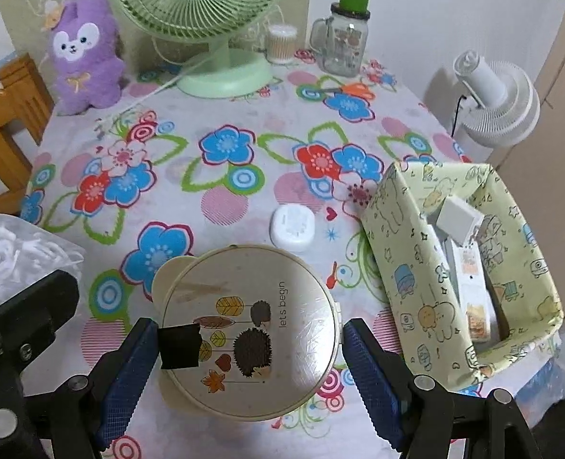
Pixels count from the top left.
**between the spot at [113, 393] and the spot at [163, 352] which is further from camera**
the spot at [163, 352]

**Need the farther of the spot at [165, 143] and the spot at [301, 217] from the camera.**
the spot at [165, 143]

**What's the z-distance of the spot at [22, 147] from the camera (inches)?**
18.7 inches

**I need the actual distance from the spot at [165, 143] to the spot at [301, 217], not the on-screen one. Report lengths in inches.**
8.8 inches

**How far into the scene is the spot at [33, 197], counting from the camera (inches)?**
12.4 inches

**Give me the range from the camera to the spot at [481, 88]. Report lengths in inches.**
22.8 inches

